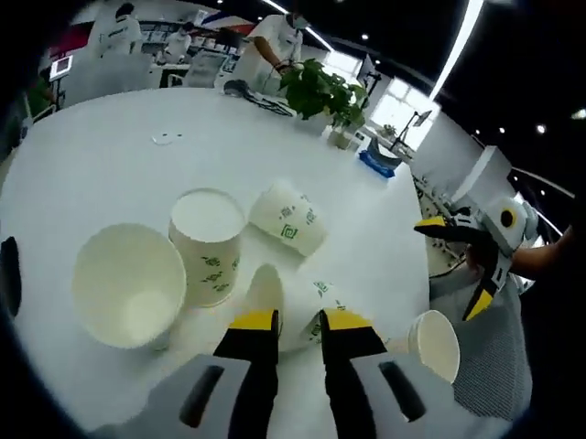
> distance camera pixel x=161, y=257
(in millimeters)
84 millimeters.
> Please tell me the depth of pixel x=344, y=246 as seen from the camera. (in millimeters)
296 millimeters.
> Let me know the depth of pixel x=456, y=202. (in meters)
2.535 meters.
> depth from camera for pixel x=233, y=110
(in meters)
0.608 meters.
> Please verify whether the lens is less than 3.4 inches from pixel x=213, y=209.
Nope.
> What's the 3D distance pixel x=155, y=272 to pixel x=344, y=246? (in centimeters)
26.4 centimeters.
